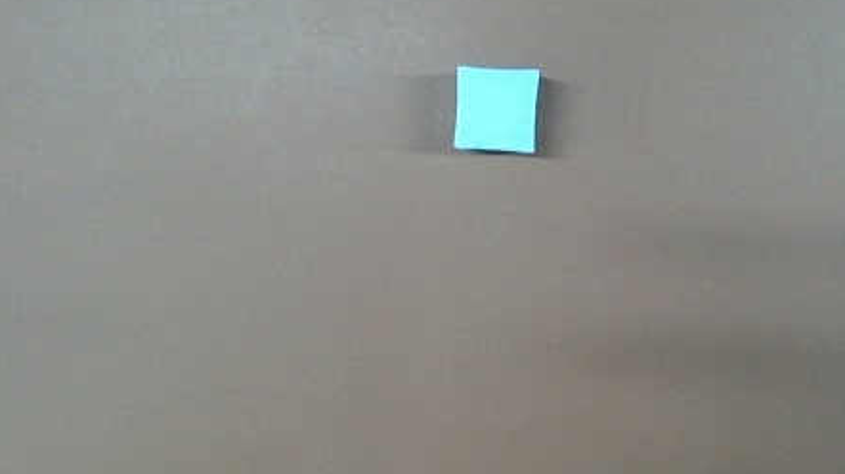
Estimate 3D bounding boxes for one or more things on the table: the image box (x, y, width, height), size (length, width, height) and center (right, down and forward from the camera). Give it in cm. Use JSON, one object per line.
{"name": "light blue sticky note", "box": [453, 67, 86, 86], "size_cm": [6.2, 5.8, 6.5], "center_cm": [5.6, -9.6, 57.2]}

